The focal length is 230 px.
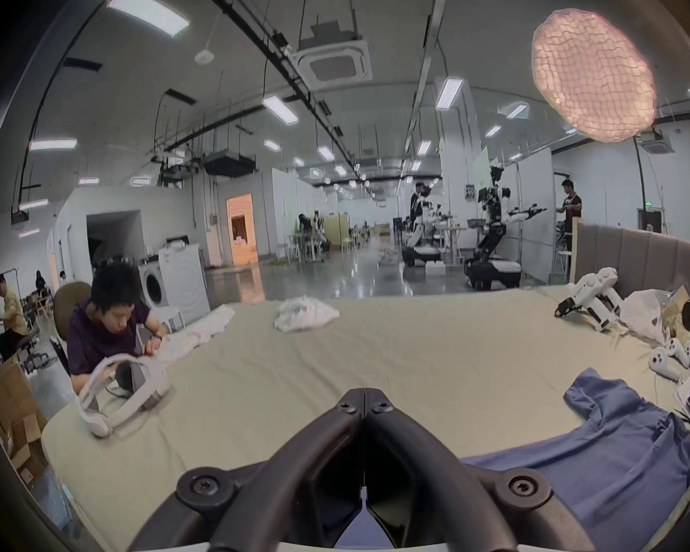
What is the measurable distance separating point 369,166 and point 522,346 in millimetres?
7890

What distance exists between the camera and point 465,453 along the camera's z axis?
0.787ft

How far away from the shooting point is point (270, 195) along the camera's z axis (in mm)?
6591

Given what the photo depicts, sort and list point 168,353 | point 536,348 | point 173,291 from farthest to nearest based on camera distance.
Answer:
point 173,291 → point 168,353 → point 536,348

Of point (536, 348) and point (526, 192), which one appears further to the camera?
point (526, 192)

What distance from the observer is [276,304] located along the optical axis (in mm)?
1065

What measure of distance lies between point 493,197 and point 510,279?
3.256 feet

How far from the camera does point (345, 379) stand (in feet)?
1.56

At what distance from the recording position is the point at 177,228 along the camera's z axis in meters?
5.84

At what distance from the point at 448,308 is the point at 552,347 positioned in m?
0.42

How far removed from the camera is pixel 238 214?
22.564 ft

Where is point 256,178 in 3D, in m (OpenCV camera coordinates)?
(-2.788, -3.083, 6.584)

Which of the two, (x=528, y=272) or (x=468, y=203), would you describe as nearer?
(x=528, y=272)

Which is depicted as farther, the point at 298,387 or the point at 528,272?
the point at 528,272

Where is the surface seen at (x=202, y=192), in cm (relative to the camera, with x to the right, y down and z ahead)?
(-453.7, -267.1, 620.0)

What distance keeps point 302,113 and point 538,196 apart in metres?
6.01

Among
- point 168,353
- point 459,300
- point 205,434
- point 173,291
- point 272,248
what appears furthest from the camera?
point 272,248

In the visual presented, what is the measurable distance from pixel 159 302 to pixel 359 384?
8.260 feet

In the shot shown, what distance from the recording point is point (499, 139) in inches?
217.31

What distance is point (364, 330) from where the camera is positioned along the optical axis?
2.367ft

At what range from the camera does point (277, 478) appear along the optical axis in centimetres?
4.5

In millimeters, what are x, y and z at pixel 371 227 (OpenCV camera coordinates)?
(825, -1520, 7083)

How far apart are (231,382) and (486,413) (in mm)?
552
